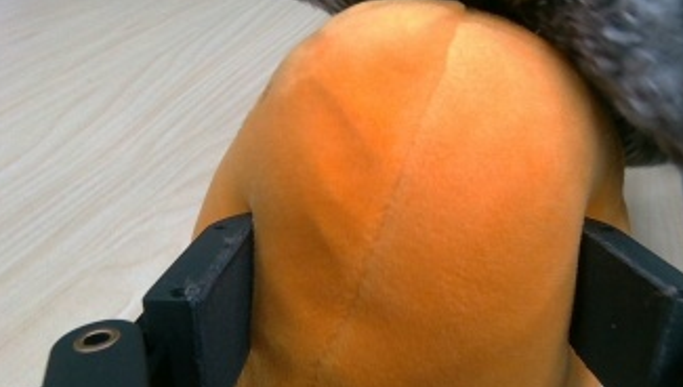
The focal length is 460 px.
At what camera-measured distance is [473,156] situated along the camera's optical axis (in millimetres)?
70

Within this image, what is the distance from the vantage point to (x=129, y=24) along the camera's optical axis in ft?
1.337

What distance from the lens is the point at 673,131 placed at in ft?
0.262

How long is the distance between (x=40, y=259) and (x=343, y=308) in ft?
0.641

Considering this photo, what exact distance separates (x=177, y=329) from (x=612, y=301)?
2.67 inches

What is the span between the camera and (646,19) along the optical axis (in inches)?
2.96

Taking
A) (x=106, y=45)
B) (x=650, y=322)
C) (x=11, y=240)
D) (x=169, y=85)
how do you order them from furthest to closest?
(x=106, y=45)
(x=169, y=85)
(x=11, y=240)
(x=650, y=322)

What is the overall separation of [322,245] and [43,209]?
0.219m

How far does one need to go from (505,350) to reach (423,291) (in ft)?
0.055

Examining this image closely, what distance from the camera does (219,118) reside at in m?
0.299

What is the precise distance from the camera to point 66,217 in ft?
0.760

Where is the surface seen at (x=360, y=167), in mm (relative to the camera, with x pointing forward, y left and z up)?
(72, -3, 4)

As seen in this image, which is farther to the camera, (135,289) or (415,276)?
(135,289)

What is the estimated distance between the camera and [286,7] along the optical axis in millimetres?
443

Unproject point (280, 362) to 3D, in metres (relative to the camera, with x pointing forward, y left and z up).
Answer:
(0.077, 0.010, -0.029)

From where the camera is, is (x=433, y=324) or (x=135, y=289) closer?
(x=433, y=324)

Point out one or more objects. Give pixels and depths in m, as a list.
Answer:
- orange plush toy [415, 221]: 0.069 m

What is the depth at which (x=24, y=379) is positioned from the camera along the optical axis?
0.555 feet
